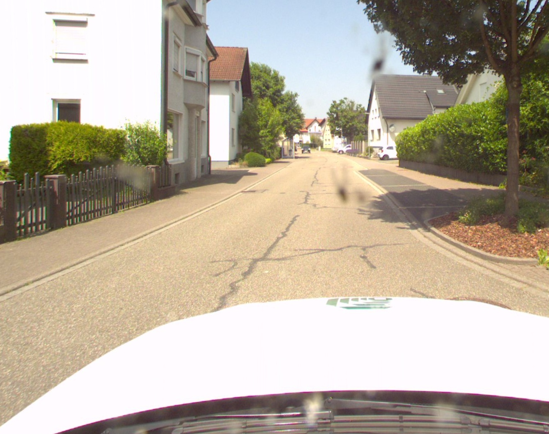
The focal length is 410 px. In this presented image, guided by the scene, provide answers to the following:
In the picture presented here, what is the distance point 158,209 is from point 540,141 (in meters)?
11.3

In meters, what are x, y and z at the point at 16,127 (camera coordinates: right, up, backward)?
(-6.74, 2.48, -12.17)

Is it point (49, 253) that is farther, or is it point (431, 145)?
point (431, 145)

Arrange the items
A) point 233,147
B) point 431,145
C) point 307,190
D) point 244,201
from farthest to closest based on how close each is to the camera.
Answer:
point 233,147, point 431,145, point 307,190, point 244,201

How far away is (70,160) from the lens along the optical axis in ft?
39.3

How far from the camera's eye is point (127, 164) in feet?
41.9

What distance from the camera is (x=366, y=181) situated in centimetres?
1796

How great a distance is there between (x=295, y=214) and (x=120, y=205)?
4.37 m

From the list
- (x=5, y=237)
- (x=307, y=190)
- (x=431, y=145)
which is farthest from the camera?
(x=431, y=145)

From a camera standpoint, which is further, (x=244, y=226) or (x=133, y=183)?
(x=133, y=183)

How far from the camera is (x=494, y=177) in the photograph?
1381 cm

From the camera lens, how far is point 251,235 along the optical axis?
7581 millimetres

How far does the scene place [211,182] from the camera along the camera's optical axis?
18212 mm

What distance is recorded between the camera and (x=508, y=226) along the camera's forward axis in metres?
6.28

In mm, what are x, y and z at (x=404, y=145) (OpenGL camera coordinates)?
(8463, 4460, -24848)

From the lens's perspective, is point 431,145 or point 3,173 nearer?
point 3,173

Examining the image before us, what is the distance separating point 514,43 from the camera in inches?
272

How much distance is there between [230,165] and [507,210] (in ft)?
84.6

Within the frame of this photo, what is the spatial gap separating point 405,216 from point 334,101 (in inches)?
2827

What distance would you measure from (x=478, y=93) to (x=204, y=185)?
1937 cm

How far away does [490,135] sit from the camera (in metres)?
12.9

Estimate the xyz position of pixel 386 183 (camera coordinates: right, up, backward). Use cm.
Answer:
(463, 132, -1614)

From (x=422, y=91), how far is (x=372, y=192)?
1375 inches
